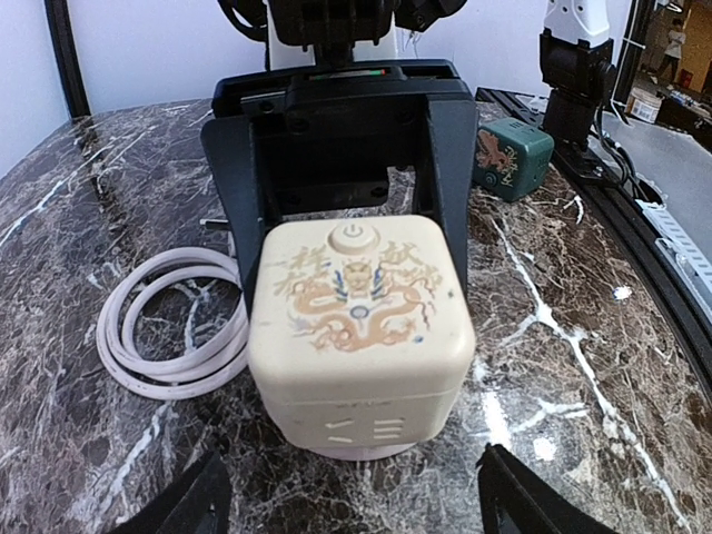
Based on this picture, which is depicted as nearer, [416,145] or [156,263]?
[416,145]

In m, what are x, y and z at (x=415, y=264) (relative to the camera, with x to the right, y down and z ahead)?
(0.019, -0.001, 0.103)

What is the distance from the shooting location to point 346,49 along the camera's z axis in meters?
0.130

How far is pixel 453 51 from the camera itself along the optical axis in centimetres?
54.8

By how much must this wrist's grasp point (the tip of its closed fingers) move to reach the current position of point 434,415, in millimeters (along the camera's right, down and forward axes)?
(22, -12, 9)

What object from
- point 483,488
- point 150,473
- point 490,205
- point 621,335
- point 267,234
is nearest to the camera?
point 483,488

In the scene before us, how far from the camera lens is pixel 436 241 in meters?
0.109

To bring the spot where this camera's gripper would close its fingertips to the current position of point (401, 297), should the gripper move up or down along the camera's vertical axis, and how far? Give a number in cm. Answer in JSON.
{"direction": "up", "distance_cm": 4.7}

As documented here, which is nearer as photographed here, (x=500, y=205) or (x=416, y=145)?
(x=416, y=145)

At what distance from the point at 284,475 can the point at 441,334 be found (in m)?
0.112

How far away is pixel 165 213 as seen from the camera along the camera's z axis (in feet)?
0.957

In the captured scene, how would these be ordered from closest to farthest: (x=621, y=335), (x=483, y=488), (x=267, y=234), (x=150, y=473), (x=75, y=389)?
(x=483, y=488) → (x=267, y=234) → (x=150, y=473) → (x=75, y=389) → (x=621, y=335)

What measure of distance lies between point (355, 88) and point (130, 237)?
0.226m

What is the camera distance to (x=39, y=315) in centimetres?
20.6

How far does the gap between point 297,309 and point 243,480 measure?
106 millimetres

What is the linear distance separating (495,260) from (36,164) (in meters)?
0.551

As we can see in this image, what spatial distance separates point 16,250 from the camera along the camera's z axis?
25.4 centimetres

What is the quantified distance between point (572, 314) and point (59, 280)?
367mm

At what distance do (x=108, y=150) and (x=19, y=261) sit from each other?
202 mm

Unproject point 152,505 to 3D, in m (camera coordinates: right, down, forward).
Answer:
(-0.040, 0.049, 0.062)

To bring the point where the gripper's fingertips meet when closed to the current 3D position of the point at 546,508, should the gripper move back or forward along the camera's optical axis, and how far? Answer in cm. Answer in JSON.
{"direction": "back", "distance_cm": 3.4}

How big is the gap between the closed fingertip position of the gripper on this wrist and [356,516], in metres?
0.069

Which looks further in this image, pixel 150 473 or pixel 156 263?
pixel 156 263

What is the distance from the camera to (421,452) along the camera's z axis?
161 millimetres

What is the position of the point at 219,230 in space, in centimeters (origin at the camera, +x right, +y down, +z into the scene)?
(-9.6, -2.9, 27.5)

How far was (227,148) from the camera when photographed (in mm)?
124

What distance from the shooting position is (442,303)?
0.093 metres
